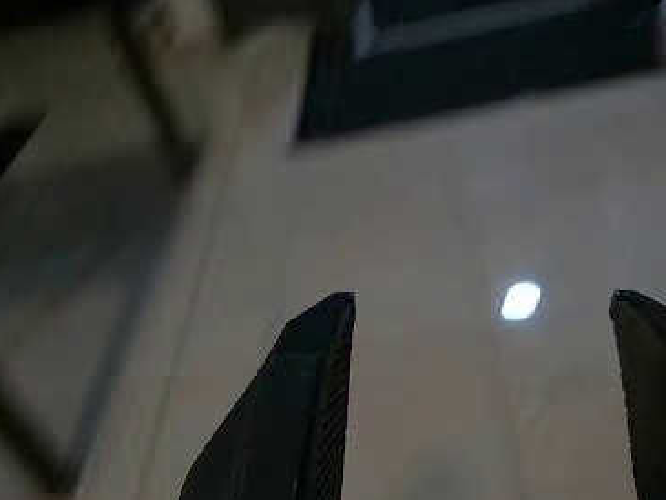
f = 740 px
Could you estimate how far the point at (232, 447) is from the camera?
76 millimeters
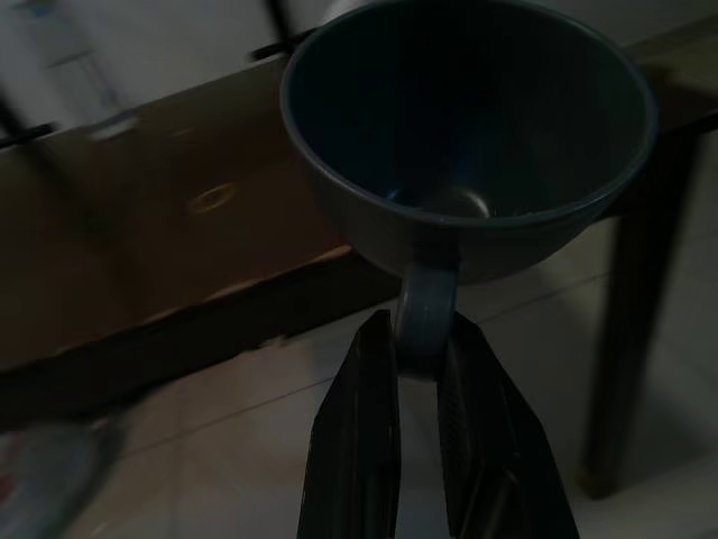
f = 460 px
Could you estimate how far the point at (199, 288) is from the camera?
289 millimeters
